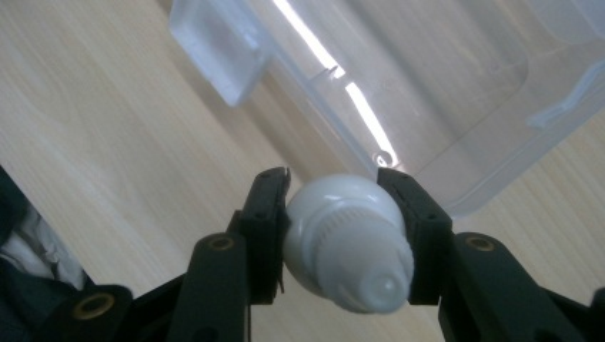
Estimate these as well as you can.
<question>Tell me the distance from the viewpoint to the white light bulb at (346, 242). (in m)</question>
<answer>0.066 m.</answer>
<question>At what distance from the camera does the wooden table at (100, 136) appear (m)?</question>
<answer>0.248 m.</answer>
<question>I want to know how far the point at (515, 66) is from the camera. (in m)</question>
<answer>0.254 m.</answer>
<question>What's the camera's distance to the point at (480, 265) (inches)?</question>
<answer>2.5 in.</answer>
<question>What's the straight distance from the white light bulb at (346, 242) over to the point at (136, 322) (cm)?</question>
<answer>4.4 cm.</answer>
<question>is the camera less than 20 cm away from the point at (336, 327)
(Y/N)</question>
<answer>N.</answer>
